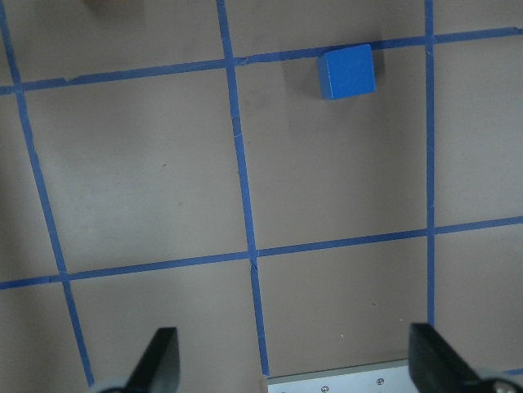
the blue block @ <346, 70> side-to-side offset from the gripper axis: right 7.5 centimeters
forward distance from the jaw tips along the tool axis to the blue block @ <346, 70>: 26.3 centimeters
